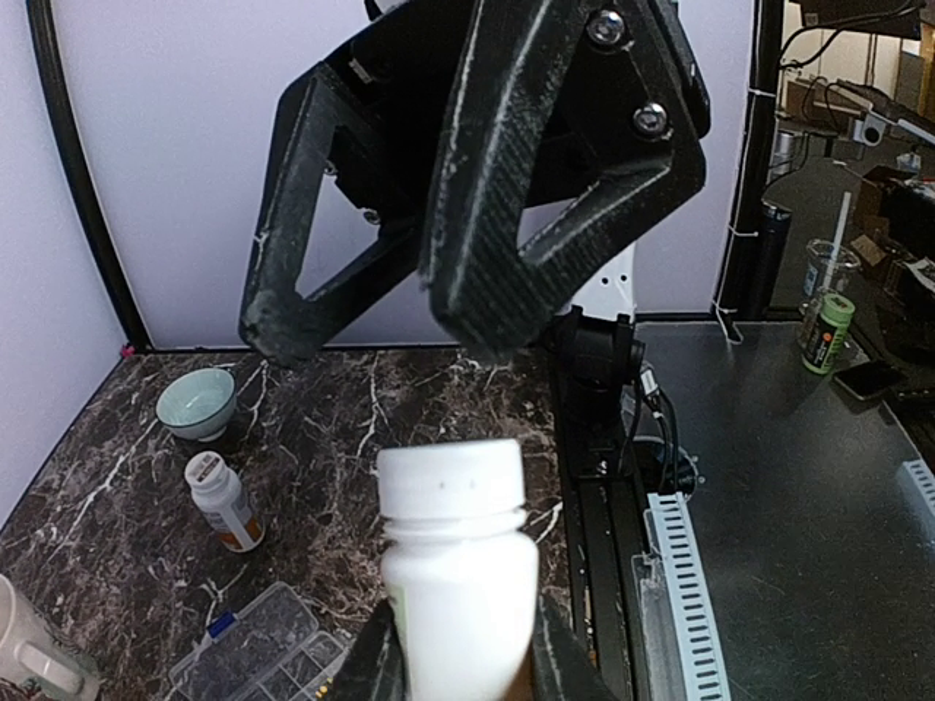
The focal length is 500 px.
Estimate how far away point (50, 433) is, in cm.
58.7
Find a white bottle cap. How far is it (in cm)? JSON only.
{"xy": [456, 481], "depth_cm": 7.6}
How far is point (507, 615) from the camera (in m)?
0.073
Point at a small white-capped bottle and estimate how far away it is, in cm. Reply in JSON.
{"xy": [219, 492], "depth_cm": 40.4}
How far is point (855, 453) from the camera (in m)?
0.473
